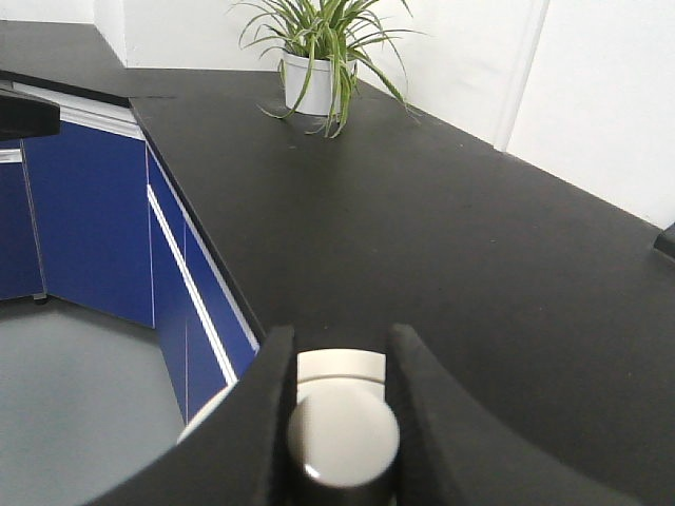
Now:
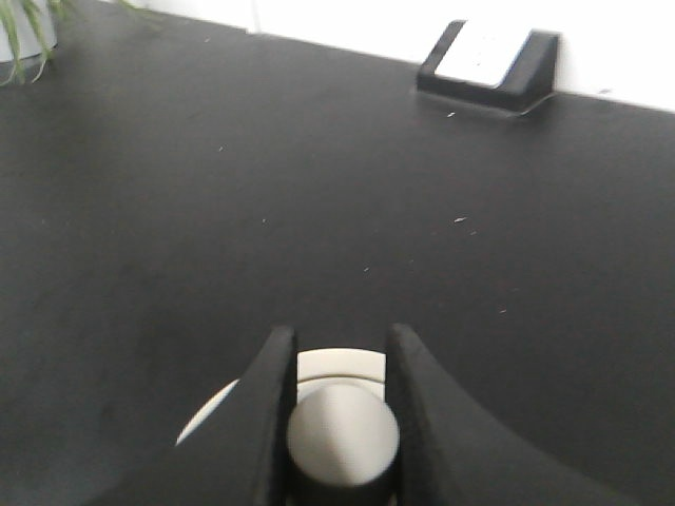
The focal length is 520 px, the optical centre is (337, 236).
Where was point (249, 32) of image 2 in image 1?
[495, 148]
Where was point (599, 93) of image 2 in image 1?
out of view
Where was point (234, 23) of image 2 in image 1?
[482, 138]
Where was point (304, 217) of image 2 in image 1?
[571, 317]
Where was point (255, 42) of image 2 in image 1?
[500, 159]
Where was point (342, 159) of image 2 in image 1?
[595, 283]
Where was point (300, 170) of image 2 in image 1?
[561, 279]
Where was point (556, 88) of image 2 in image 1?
out of view
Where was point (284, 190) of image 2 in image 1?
[551, 291]
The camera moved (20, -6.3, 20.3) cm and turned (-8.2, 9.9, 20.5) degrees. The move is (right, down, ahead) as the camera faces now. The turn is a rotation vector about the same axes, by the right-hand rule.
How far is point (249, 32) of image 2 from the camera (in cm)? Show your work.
Same point in image 1: (495, 148)
Lens distortion: small
With the camera's turn undone = (495, 148) rotated by (8.2, -9.9, -20.5) degrees = (353, 39)
Shift in x = 353 − 249 = 104 px
Pixels from centre = 353 − 337 = 16 px
Depth = (focal length × move right − pixels from centre × move ahead) ÷ shift = (520 × 20 − 16 × 20.3) ÷ 104 = (10400 − 324.8) ÷ 104 = 10075.2 ÷ 104 = 96.9 cm
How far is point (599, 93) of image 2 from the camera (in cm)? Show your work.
Same point in image 1: out of view, so can't triangulate
Depth by eye ≈ 61.1 cm
